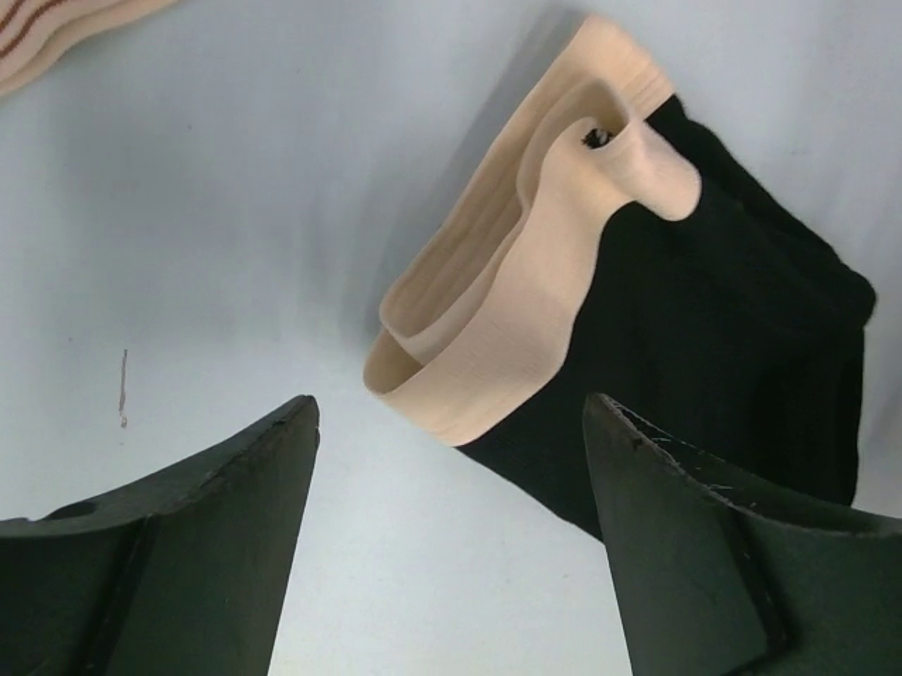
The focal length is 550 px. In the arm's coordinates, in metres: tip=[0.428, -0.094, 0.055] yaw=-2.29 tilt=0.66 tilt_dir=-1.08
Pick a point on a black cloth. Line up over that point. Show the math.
Black cloth: pixel (722, 320)
Going straight down, the gripper lands at: (435, 385)
Error right in the picture ≈ 0.117 m
Error up in the picture ≈ 0.007 m
Picture right, in the arm's axes = (cos(yaw), sin(yaw)) = (cos(-2.29), sin(-2.29)) = (-0.659, -0.752)
Picture up, in the arm's axes = (-sin(yaw), cos(yaw)) = (0.752, -0.659)
Move = error right × picture right + error up × picture up = 0.117 × (-0.659, -0.752) + 0.007 × (0.752, -0.659) = (-0.072, -0.093) m
Goal = tip + move = (0.428, -0.094) + (-0.072, -0.093) = (0.356, -0.187) m
Length of the move = √((-0.072)² + (-0.093)²) = 0.118 m
Lined up to begin with (within 0.02 m)? 0.118 ≥ 0.02, so no
